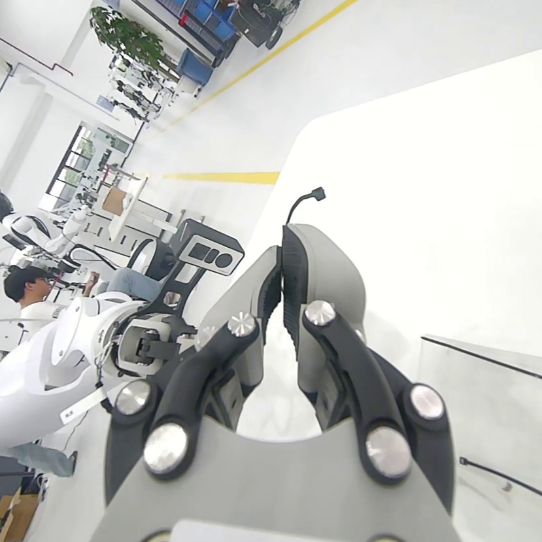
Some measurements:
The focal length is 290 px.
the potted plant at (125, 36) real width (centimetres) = 56.4
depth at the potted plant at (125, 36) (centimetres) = 438.7
